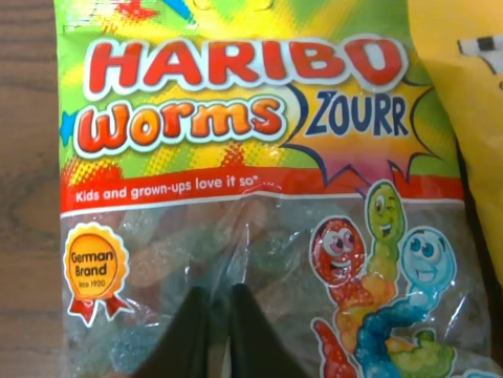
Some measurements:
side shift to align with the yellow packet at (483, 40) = Right: 8 centimetres.
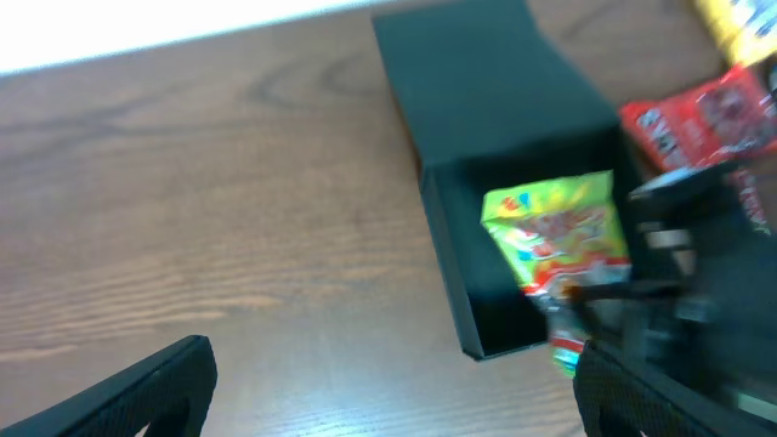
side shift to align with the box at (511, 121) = Right: 12 centimetres.
